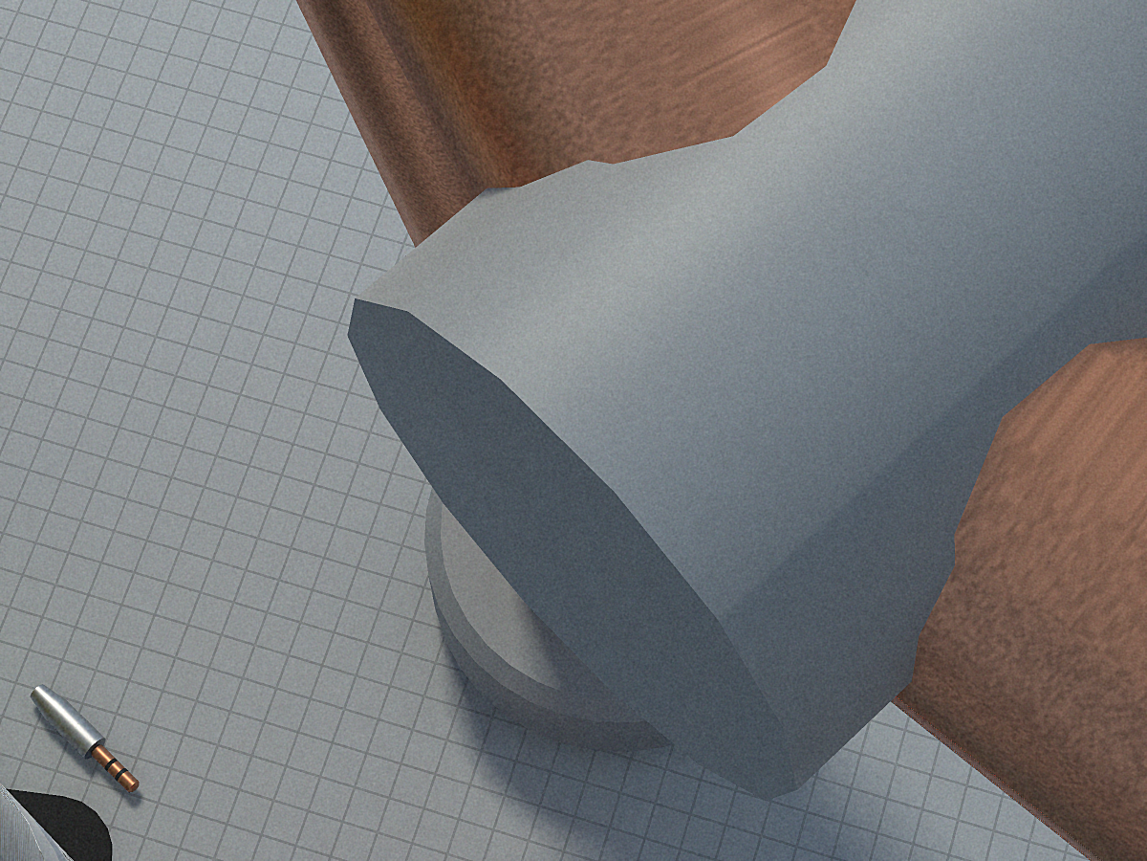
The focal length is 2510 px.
How far is the plug at (x=80, y=734) from me, looking through this camera? Roughly is fine. Looks like 23 inches.
Tell me the distance from the viewpoint to the spot at (x=708, y=764). Roughly is fine. Maybe 11 inches.
How far off is the spot at (x=823, y=824) from whoever took this picture? Roughly is fine. About 23 inches.
How far does the spot at (x=938, y=472) lie from the point of view of this shot? Roughly is fine. Roughly 10 inches.
Please report the distance between the lens and the spot at (x=482, y=660). Roughly is fine. Estimated at 23 inches.
Depth reading at the spot at (x=498, y=585)? Roughly is fine. That's 23 inches.
